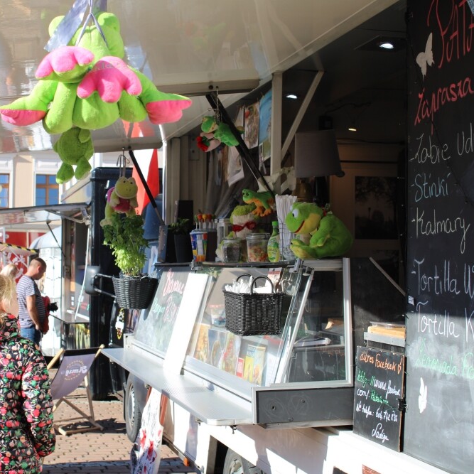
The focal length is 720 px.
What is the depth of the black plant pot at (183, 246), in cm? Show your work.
Endpoints: (182, 233), (184, 262)
Physical span ≈ 27.0 cm
Span in pixels = √((184 − 182)² + (262 − 233)²) = 29 px
Distance from the camera = focal length × physical span ÷ span in pixels = 720 × 27.0 ÷ 29 = 670.3 cm
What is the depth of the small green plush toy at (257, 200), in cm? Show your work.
Endpoints: (242, 200), (274, 200)
Physical span ≈ 22.9 cm
Span in pixels = 274 − 242 = 32 px
Distance from the camera = focal length × physical span ÷ span in pixels = 720 × 22.9 ÷ 32 = 515.2 cm
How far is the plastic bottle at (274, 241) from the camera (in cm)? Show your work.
Endpoints: (272, 221), (275, 262)
Physical span ≈ 26.8 cm
Span in pixels = √((275 − 272)² + (262 − 221)²) = 41 px
Distance from the camera = focal length × physical span ÷ span in pixels = 720 × 26.8 ÷ 41 = 470.6 cm
